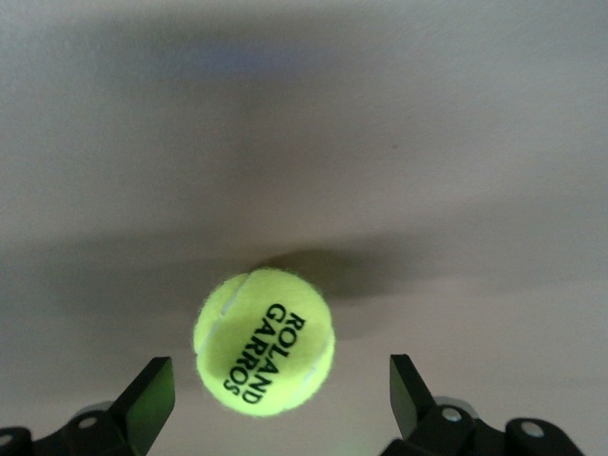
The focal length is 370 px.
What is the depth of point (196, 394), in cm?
26.5
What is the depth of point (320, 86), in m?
0.152
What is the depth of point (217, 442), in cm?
29.8
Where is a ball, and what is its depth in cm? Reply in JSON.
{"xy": [264, 340], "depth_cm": 15.9}
